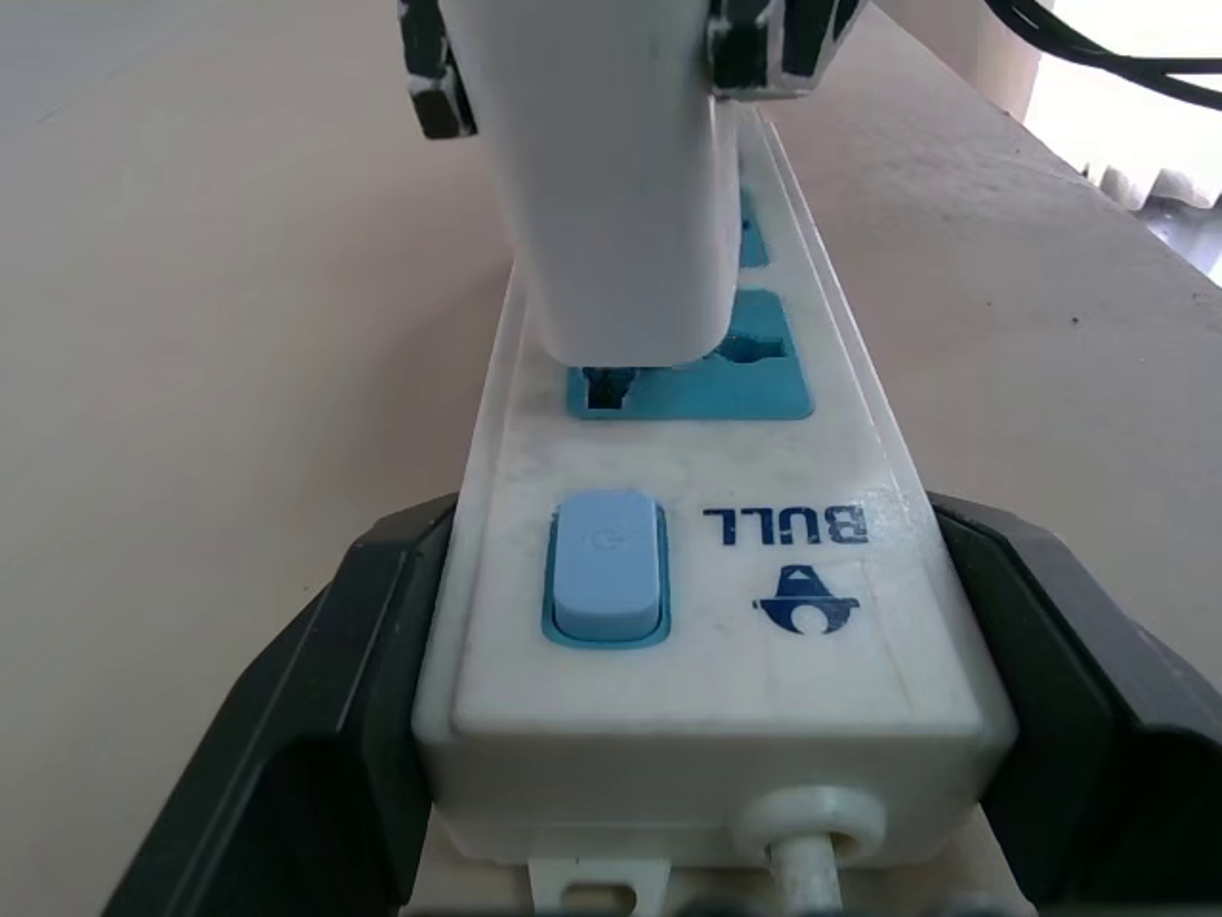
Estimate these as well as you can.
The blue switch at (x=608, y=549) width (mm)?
Roughly 12 millimeters
